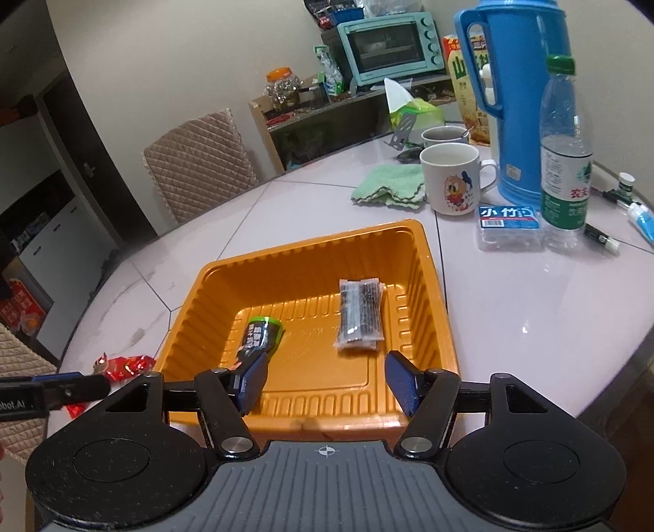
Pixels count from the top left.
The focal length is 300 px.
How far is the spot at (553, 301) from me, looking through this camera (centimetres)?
approximately 25.6 cm

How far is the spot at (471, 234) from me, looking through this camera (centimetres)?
approximately 36.6 cm

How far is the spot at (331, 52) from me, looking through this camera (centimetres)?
approximately 107.9 cm

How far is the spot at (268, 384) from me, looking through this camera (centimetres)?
approximately 29.6 cm

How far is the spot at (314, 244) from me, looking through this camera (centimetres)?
approximately 33.4 cm

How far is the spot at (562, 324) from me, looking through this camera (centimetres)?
approximately 23.5 cm

